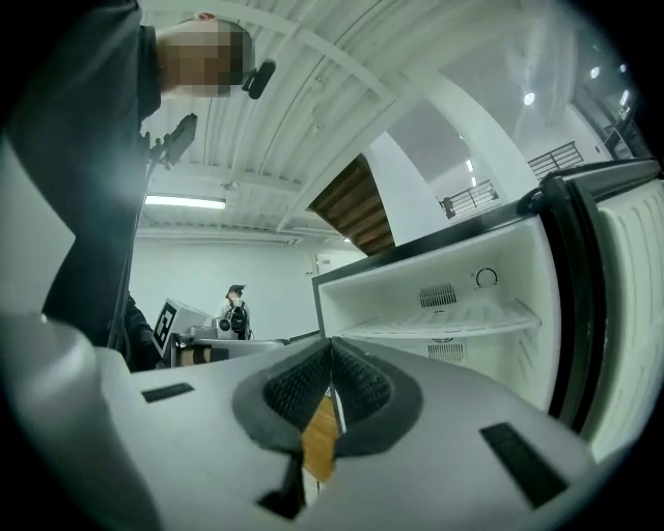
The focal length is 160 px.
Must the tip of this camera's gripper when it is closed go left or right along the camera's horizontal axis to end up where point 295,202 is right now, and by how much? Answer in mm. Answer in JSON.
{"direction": "left", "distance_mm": 581}

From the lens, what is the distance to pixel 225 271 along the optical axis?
2713 mm

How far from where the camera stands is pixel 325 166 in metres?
1.750

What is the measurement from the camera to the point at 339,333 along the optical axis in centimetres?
34.1

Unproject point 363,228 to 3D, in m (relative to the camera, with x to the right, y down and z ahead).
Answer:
(0.558, -0.630, 2.733)

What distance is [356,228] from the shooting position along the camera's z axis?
9.330ft

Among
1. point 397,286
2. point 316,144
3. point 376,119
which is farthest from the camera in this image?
point 316,144

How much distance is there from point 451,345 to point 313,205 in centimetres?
271.2

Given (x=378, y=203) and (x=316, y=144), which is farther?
(x=378, y=203)

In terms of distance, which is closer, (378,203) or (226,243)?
(378,203)

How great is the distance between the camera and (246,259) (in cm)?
302.0

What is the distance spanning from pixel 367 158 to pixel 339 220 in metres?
1.407

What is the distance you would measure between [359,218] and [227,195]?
2.179m

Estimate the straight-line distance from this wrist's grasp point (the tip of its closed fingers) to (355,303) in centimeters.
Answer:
30.4

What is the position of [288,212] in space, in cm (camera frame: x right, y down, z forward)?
(-73.8, -88.6, 255.6)

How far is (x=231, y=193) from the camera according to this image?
6.792 feet

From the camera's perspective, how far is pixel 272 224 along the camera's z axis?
315.6 centimetres

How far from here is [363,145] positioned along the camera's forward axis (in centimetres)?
149.2

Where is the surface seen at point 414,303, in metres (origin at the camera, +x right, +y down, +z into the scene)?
(0.218, 0.104, 0.383)

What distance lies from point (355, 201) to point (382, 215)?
488 mm

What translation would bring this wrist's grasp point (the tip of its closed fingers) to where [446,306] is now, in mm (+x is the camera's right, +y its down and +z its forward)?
(281, 49, 216)

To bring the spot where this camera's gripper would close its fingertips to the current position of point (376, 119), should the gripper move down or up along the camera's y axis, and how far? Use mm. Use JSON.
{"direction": "up", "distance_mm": 1456}

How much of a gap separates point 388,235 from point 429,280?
2.644 m

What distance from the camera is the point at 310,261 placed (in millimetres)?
3976

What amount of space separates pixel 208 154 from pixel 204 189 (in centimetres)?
64.3

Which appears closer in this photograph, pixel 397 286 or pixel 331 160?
pixel 397 286

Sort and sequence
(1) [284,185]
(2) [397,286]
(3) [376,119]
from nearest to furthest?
1. (2) [397,286]
2. (3) [376,119]
3. (1) [284,185]
